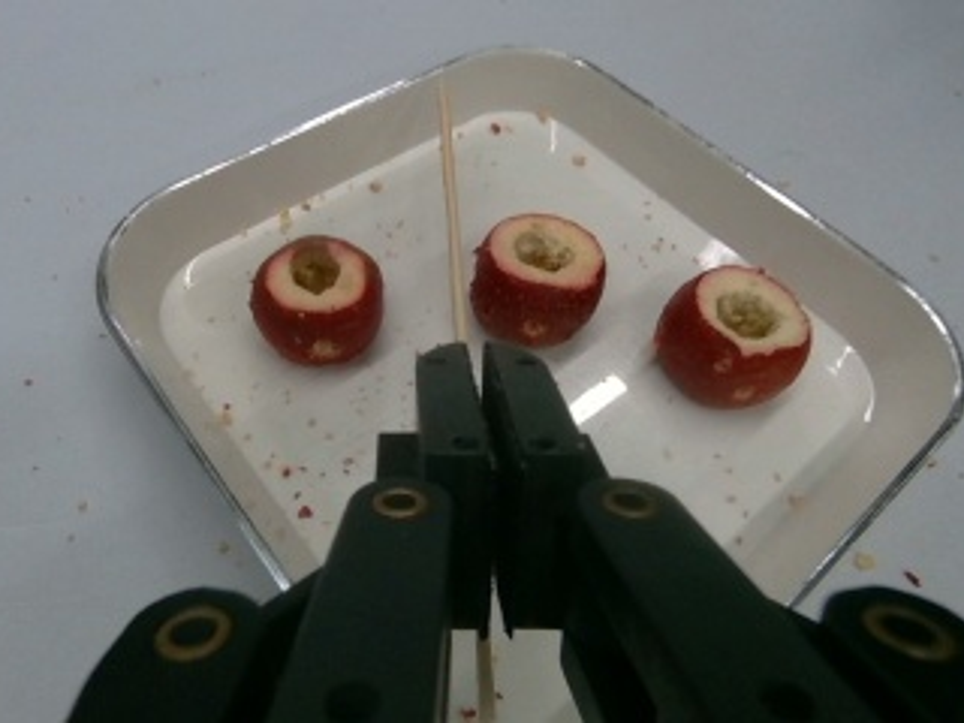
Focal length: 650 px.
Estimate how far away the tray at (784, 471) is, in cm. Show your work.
True size ≈ 18.4 cm
Opposite edges: (102, 305), (951, 335)
Size in the image = √((951 - 102)² + (335 - 305)²) = 850 px
Depth = focal length × true size / size in the image = 650 × 18.4 / 850 = 14.1 cm
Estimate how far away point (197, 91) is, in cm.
20.5
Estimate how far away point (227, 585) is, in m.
0.125
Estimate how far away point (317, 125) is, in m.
0.170
